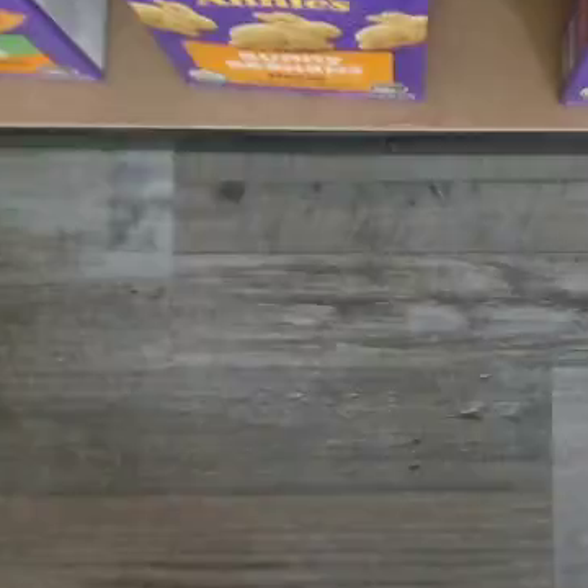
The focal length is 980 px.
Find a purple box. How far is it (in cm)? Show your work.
Pixel: (311, 30)
Edge pixels: (154, 34), (427, 34)
Size in the image = 427 − 154 = 273 px
True size ≈ 13.5 cm
Depth = focal length × true size ÷ size in the image = 980 × 13.5 ÷ 273 = 48.5 cm
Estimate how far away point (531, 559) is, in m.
0.639
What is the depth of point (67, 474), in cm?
64.1
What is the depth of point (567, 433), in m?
0.641
